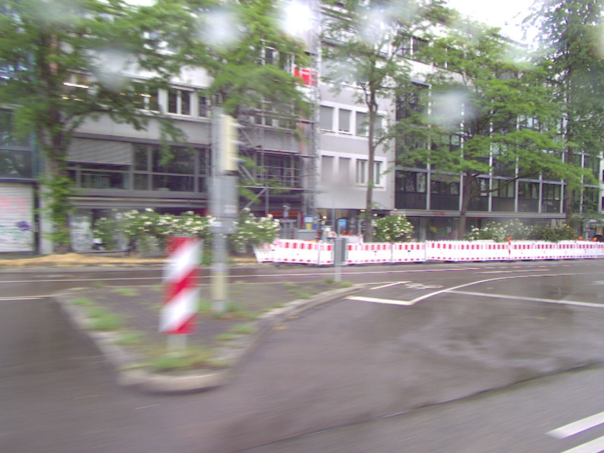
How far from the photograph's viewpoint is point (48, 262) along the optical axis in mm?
15622

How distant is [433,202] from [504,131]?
10308 millimetres

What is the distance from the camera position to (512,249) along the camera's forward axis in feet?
95.8

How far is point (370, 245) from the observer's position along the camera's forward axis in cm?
2323

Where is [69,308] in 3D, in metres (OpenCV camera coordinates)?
(-3.83, 1.30, 7.23)

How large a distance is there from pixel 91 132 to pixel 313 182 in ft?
45.5

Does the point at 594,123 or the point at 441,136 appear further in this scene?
the point at 594,123

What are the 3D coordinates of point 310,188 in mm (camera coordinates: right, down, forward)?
(438, -2108, 26969)

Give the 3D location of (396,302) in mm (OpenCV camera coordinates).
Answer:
(2002, 1581, 10217)

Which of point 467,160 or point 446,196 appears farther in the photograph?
point 446,196

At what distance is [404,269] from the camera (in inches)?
966

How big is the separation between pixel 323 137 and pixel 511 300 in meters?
20.4

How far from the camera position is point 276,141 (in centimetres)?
2823

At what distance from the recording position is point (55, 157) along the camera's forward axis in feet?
52.7

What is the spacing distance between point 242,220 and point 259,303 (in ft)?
43.7

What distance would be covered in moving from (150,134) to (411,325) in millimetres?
19203

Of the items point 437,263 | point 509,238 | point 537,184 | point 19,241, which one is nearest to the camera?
point 19,241

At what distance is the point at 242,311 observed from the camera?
284 inches

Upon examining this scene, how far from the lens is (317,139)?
2974cm

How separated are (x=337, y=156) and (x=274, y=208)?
237 inches

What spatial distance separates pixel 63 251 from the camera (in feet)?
54.2

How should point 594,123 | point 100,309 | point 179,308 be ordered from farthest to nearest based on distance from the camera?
1. point 594,123
2. point 100,309
3. point 179,308

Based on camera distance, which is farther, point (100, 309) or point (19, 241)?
point (19, 241)
